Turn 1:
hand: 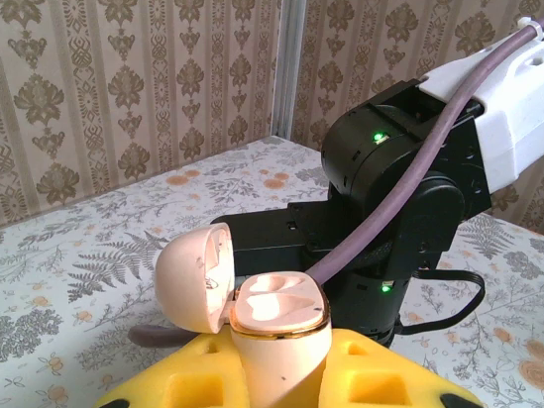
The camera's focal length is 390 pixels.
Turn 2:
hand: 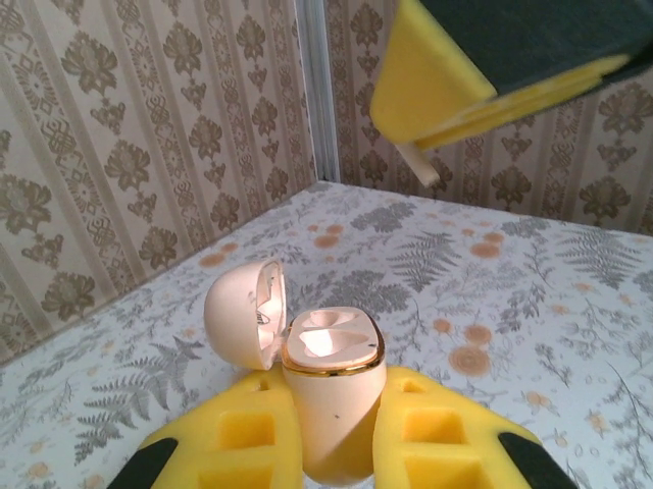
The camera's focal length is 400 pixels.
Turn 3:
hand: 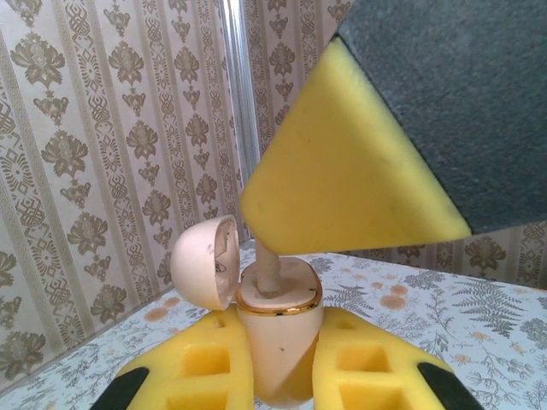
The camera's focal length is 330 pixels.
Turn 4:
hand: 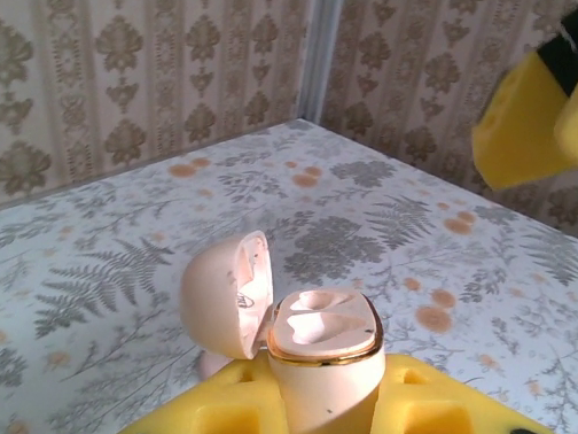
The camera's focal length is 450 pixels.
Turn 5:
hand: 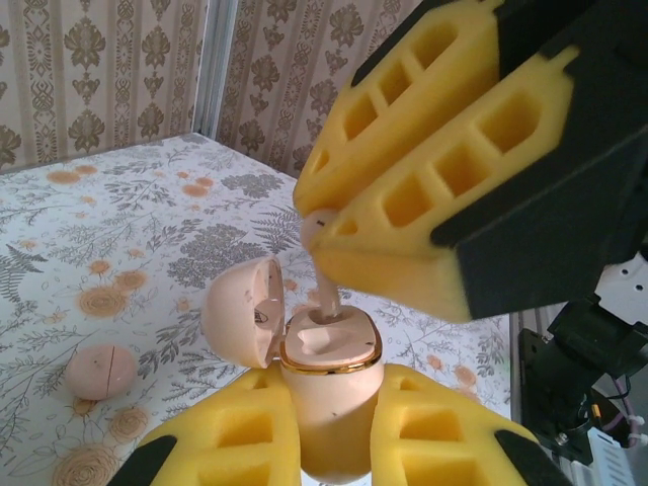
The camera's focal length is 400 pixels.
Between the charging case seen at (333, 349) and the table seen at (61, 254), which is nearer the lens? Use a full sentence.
Of the table seen at (61, 254) and the charging case seen at (333, 349), the camera is closer to the charging case.
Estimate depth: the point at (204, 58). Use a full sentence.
From the lens, the point at (204, 58) is about 82.0 centimeters away.
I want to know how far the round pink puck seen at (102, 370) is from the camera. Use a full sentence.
The distance from the camera to the round pink puck seen at (102, 370) is 31.6 centimeters.
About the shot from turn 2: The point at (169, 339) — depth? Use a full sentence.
The estimated depth of the point at (169, 339) from the camera is 47.3 centimeters.
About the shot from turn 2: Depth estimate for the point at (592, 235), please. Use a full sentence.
The depth at the point at (592, 235) is 57.0 centimeters.
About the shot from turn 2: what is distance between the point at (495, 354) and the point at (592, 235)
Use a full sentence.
The estimated distance from the point at (592, 235) to the point at (495, 354) is 29.7 centimeters.
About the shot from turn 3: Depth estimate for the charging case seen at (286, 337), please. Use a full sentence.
Looking through the camera, the charging case seen at (286, 337) is about 7.4 centimeters away.
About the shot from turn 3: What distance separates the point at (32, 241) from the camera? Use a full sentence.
The depth of the point at (32, 241) is 49.1 centimeters.
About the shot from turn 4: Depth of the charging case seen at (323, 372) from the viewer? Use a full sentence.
The charging case seen at (323, 372) is at a depth of 7.3 centimeters.
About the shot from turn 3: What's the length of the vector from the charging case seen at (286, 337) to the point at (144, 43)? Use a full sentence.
Measured point to point, the charging case seen at (286, 337) and the point at (144, 43) are 67.8 centimeters apart.
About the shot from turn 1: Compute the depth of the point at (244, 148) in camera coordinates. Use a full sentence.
By my estimate, the point at (244, 148) is 89.2 centimeters from the camera.
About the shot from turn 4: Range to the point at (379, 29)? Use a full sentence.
The point at (379, 29) appears at a camera distance of 82.0 centimeters.
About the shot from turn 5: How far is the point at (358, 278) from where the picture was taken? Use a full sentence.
The point at (358, 278) lies at roughly 9.4 centimeters from the camera.
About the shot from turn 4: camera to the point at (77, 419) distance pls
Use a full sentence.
The depth of the point at (77, 419) is 33.1 centimeters.
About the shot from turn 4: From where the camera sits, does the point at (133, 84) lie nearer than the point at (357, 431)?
No.
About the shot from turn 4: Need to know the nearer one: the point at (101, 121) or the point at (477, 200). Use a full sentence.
Depth-wise, of the point at (101, 121) and the point at (477, 200), the nearer is the point at (101, 121).
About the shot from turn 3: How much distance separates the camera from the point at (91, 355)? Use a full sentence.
The range from the camera to the point at (91, 355) is 50.0 centimeters.
